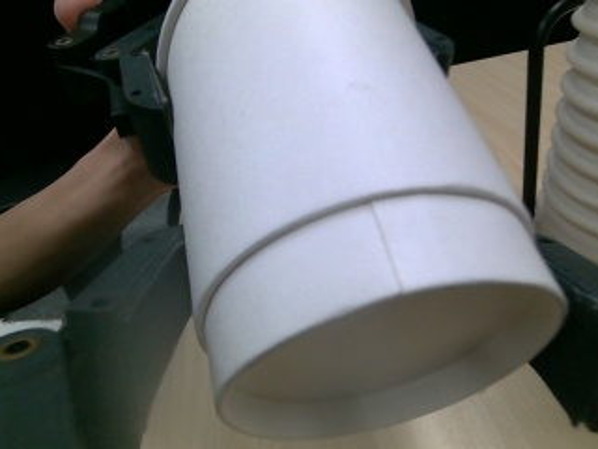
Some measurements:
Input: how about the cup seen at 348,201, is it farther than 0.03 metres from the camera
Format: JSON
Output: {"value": true}
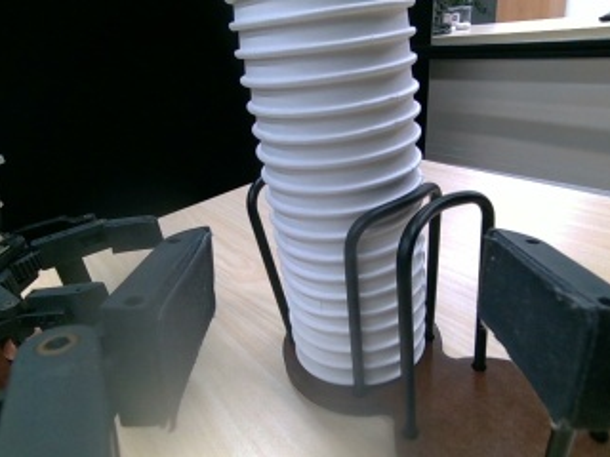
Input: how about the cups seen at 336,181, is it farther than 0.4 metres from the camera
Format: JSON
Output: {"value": false}
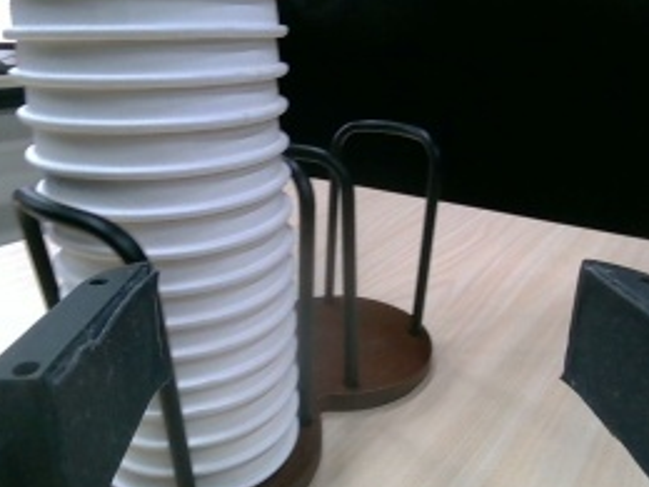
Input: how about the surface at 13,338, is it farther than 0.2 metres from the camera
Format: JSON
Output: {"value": true}
